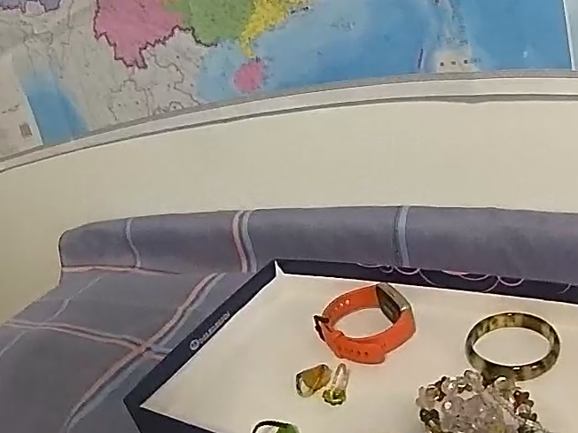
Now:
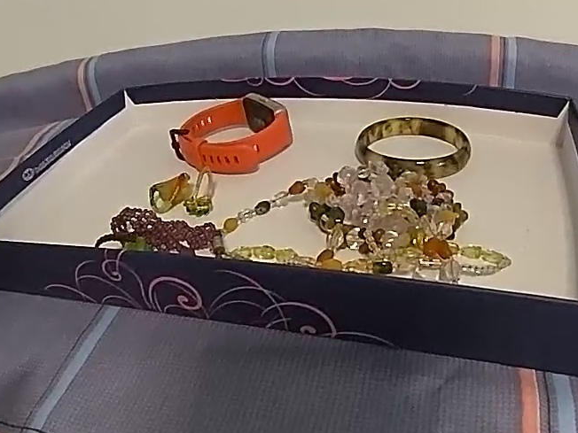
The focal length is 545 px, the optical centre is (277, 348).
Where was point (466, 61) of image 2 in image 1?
[569, 243]
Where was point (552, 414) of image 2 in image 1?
out of view
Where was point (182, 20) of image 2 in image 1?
[323, 187]
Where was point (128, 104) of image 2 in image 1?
[279, 274]
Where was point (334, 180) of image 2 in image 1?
[441, 385]
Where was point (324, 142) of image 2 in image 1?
[441, 330]
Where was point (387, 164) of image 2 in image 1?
[485, 370]
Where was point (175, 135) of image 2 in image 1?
[317, 321]
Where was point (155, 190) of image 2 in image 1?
[300, 377]
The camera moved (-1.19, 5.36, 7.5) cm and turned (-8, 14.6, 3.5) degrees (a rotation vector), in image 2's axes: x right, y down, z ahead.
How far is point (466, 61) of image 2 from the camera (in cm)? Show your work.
In image 1: (569, 243)
Lens distortion: too large to triangulate
Depth: about 32.2 cm
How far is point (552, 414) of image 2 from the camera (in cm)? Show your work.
In image 1: out of view, so can't triangulate
Depth: about 15.4 cm
